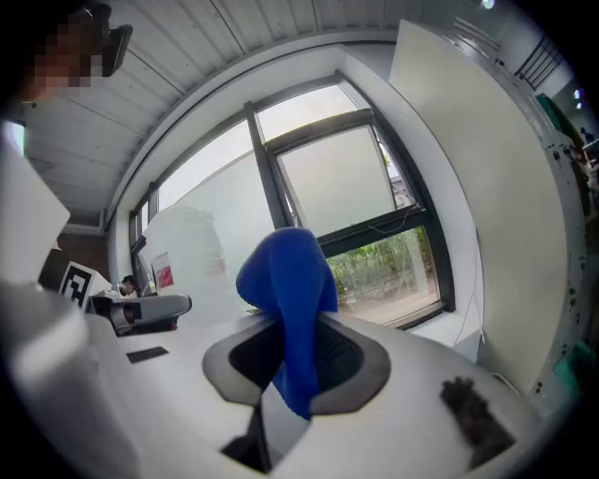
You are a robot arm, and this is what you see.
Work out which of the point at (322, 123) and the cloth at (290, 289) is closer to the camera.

the cloth at (290, 289)

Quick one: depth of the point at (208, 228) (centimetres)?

about 45.3 centimetres

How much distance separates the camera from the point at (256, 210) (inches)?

about 40.2 inches

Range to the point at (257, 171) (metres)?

about 1.026 metres

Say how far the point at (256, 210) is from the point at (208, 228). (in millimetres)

about 598 millimetres

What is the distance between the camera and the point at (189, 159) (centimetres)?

about 122.2 centimetres

